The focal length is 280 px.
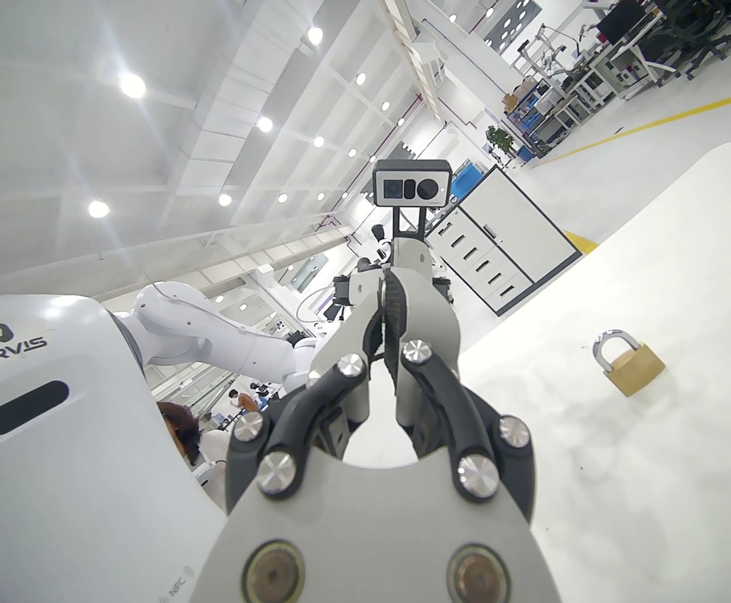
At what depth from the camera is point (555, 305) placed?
0.429 m

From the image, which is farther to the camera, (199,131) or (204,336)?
(199,131)

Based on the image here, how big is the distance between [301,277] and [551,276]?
5.896m

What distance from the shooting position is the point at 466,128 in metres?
6.327

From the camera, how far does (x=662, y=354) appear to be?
23.5 cm

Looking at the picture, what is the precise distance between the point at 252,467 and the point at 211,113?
4482 millimetres

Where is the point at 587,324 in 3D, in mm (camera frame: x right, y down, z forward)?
(274, 48, 340)

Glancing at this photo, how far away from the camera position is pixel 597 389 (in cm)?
26.6

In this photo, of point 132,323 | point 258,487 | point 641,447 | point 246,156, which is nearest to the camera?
point 258,487

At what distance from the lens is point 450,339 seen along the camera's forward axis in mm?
104

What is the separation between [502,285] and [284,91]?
179.19 inches

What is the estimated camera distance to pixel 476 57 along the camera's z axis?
5.223 meters

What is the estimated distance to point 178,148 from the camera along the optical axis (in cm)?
362.7

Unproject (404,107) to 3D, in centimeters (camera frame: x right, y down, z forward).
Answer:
(77.5, -439.5, 655.9)

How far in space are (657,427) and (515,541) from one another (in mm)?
250

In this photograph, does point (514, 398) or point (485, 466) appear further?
point (514, 398)

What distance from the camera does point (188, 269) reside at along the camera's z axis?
16.967ft

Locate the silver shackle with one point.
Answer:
(598, 352)
